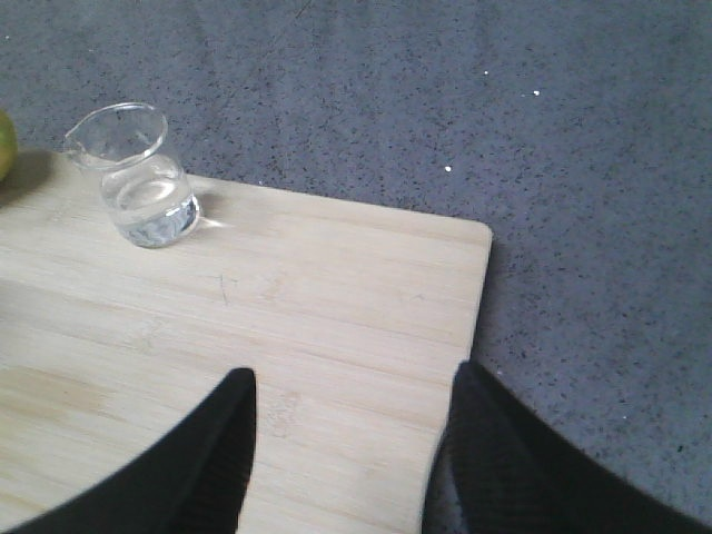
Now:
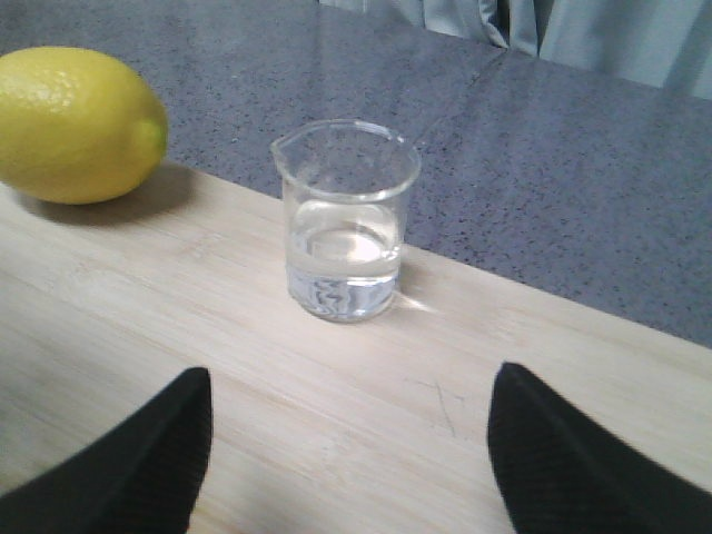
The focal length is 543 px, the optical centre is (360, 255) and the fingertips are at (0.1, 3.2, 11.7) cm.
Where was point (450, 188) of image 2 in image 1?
[268, 120]
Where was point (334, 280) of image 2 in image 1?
[141, 221]
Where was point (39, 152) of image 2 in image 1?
out of view
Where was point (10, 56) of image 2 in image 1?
out of view
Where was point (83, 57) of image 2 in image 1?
out of view
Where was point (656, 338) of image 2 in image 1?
[379, 212]
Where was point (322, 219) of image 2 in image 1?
[126, 180]
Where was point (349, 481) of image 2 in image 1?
[155, 343]
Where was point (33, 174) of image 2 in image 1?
out of view
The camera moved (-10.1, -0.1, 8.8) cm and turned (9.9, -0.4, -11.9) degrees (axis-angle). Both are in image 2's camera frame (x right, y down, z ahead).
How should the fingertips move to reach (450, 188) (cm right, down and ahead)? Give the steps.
In image 1: (268, 120)
Lens distortion: small
Without the rotation = (268, 120) rotated by (-9.9, 0.4, 11.9) degrees = (294, 201)
Shift in x = 294 - 450 = -156 px
Pixels from centre = 294 - 360 = -66 px
Depth = (focal length * move right - pixels from centre * move ahead) / shift = (543 * (-10.1) - (-66) * 8.8) / (-156) = (-5484.3 - (-580.8)) / (-156) = -4903.5 / (-156) = 31.4 cm
Right of the camera = (x - centre x) * depth / focal length = (450 - 360) * 31.4 / 543 = 5.2 cm
Down from the camera = (y - centre y) * depth / focal length = (188 - 255) * 31.4 / 543 = -3.9 cm
Offset = (right, down, depth) - fingertips = (5.2, -3.9, 31.4) - (0.1, 3.2, 11.7) = (5.1, -7.1, 19.7) cm
Would closing now pinch that exact spot? no
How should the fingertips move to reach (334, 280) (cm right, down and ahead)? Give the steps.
In image 1: (141, 221)
Lens distortion: small
Without the rotation = (141, 221) rotated by (-9.9, 0.4, 11.9) degrees = (148, 270)
Shift in x = 148 - 334 = -186 px
Pixels from centre = 148 - 360 = -212 px
Depth = (focal length * move right - pixels from centre * move ahead) / shift = (543 * (-10.1) - (-212) * 8.8) / (-186) = (-5484.3 - (-1865.6)) / (-186) = -3618.7 / (-186) = 19.5 cm
Right of the camera = (x - centre x) * depth / focal length = (334 - 360) * 19.5 / 543 = -0.9 cm
Down from the camera = (y - centre y) * depth / focal length = (280 - 255) * 19.5 / 543 = 0.9 cm
Offset = (right, down, depth) - fingertips = (-0.9, 0.9, 19.5) - (0.1, 3.2, 11.7) = (-1.0, -2.3, 7.8) cm
Would closing now pinch that exact spot? no
